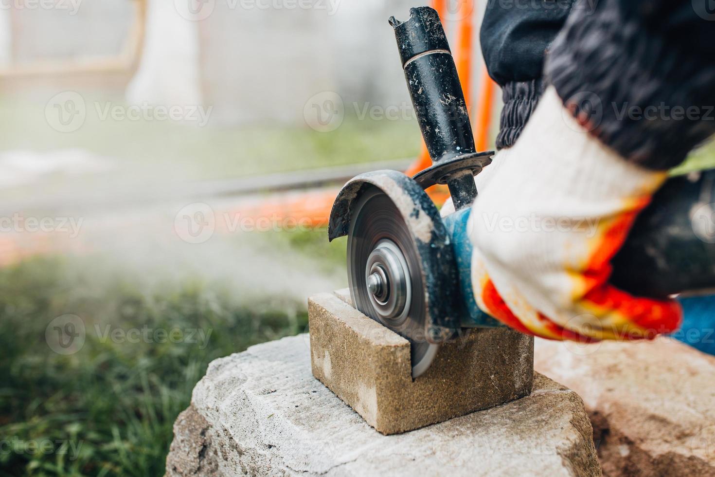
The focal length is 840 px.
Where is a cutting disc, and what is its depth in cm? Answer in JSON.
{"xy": [389, 273], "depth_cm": 57.7}
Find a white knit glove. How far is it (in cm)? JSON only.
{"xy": [561, 234], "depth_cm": 44.3}
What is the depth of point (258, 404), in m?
0.640
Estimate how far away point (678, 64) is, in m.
0.420
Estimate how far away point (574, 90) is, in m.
0.440
